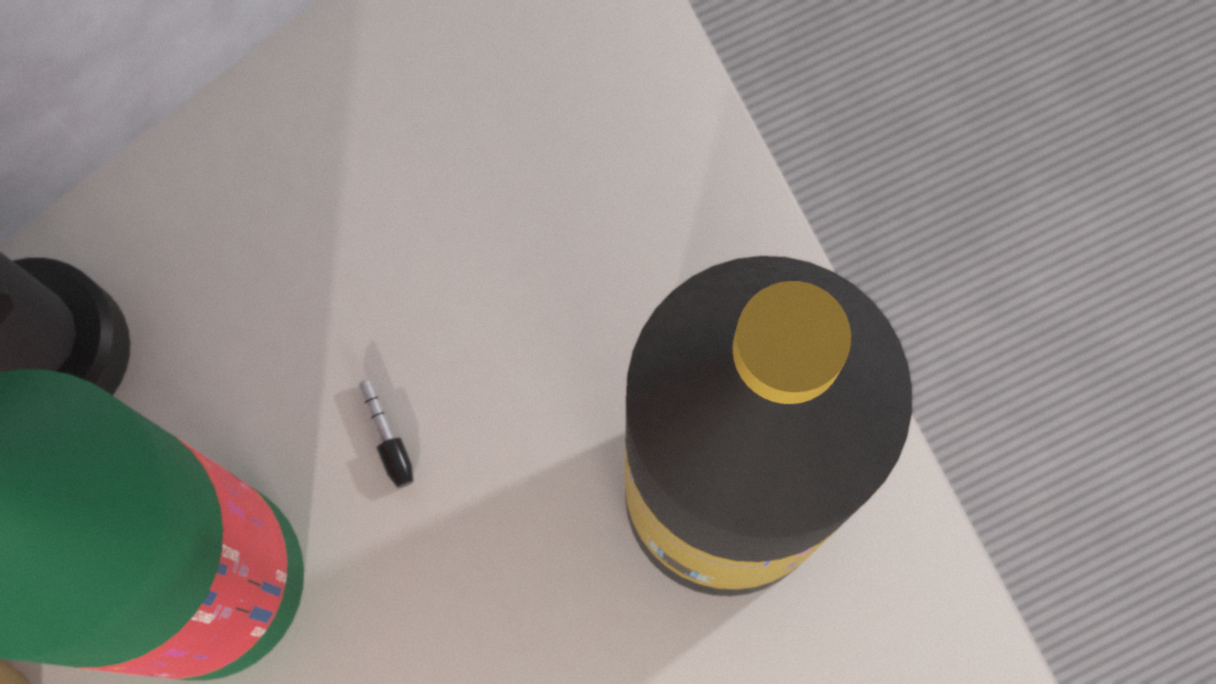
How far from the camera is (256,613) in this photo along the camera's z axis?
671 millimetres

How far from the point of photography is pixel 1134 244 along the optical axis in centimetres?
160.8

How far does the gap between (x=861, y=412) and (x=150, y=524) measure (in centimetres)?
21.4

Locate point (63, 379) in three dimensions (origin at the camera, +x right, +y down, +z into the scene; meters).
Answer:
(-0.166, 0.011, 0.525)

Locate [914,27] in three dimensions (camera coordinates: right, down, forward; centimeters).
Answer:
(29.6, -30.4, 165.8)

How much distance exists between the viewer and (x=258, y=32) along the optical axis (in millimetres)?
793

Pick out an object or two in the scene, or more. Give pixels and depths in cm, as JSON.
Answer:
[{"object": "bottle", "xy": [758, 420], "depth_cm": 47.6}]

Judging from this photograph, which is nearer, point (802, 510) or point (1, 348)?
point (802, 510)

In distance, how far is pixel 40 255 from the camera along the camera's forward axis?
78.0 centimetres

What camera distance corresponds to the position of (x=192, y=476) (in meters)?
0.57

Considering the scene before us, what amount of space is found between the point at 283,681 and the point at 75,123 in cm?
25.7

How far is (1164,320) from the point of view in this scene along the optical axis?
1592mm

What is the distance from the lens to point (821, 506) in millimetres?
509

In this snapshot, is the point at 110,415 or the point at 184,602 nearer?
the point at 110,415

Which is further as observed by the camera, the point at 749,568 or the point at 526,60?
the point at 526,60

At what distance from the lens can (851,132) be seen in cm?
163.5

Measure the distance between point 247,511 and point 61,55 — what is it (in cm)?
20.2

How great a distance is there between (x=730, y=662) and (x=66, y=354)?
312 mm
